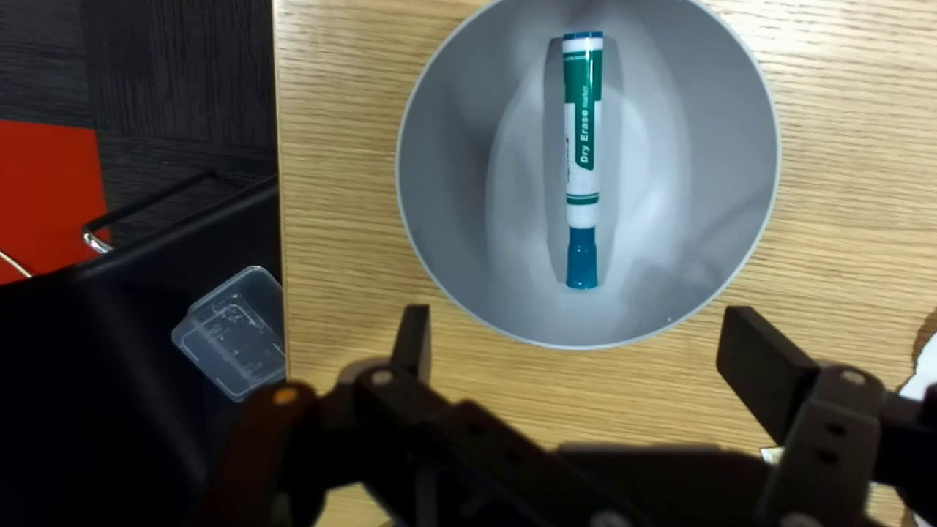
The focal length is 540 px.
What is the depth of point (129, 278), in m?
0.63
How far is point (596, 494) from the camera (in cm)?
7.4
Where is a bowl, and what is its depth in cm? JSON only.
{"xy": [454, 183], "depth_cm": 29.0}
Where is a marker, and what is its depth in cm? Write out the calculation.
Position in the image: (584, 145)
Edge pixels: (582, 33), (582, 289)
Apparent size = 289 - 33 = 256 px
True size ≈ 13.1 cm
Distance from the camera = focal length · true size / apparent size = 540 · 13.1 / 256 = 27.6 cm
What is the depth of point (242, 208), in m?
0.60
